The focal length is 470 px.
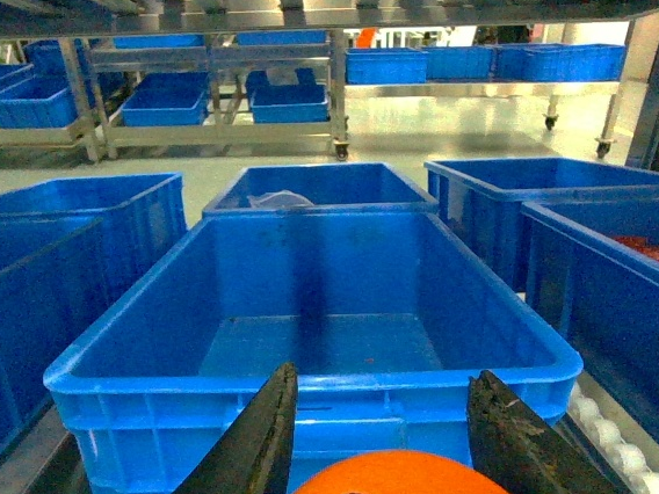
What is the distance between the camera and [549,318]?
2.150 ft

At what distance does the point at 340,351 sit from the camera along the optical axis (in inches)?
24.36

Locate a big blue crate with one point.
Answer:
(317, 375)

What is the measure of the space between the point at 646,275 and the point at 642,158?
68.6 centimetres

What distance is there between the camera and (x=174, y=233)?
3.419 feet

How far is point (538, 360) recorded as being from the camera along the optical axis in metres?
0.32

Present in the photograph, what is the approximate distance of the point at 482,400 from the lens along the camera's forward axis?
87 mm

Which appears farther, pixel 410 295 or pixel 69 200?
pixel 69 200

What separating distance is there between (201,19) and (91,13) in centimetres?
22.1

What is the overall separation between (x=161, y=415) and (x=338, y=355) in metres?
0.36

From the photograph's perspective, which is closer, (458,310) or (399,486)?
(399,486)

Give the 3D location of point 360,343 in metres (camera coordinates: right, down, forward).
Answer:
(0.042, 0.134, 0.635)

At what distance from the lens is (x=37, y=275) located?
0.53 m

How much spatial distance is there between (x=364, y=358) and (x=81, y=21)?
88.9cm

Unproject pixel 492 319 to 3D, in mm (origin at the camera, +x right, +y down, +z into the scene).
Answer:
(142, 64, 403)

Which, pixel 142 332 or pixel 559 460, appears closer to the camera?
pixel 559 460

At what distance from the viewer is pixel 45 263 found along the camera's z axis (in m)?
0.54

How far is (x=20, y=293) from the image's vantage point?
0.49 meters
